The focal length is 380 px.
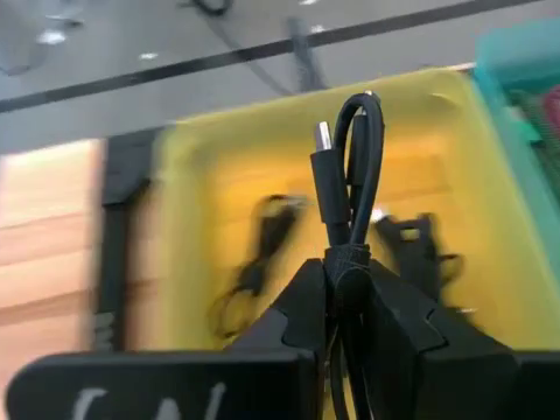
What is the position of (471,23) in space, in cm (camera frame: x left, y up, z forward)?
(-74.2, 72.1, 140.1)

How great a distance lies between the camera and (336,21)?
60.40 inches

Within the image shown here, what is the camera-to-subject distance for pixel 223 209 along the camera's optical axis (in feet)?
0.917

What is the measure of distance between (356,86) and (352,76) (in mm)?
1277

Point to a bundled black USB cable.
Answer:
(344, 152)

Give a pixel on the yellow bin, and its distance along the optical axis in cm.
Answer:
(202, 186), 27.1 cm

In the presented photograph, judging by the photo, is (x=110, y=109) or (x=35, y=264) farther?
(x=110, y=109)

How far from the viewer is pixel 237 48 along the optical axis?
1.565 meters

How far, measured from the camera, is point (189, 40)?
163.6cm

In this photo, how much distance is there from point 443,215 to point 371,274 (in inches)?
7.01

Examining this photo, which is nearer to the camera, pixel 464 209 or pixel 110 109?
pixel 464 209

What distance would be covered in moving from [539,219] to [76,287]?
0.300 metres

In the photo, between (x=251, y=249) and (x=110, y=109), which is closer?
(x=251, y=249)

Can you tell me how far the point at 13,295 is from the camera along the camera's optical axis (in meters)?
0.292

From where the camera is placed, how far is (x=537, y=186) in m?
0.185

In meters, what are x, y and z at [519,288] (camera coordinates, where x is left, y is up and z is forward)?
(-0.128, -0.042, 0.191)

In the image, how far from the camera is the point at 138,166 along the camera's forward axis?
29.1cm

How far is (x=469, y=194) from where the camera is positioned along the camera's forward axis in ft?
0.764

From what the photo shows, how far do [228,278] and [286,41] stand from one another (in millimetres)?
1467
